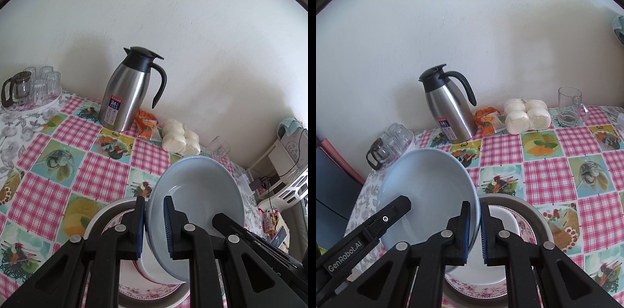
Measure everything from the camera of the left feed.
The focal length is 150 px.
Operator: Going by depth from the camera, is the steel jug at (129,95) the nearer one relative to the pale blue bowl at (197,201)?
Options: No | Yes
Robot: No
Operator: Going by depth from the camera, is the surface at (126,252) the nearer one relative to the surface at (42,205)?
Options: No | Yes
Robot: Yes
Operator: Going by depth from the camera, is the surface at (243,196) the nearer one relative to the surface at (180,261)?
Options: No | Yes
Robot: No
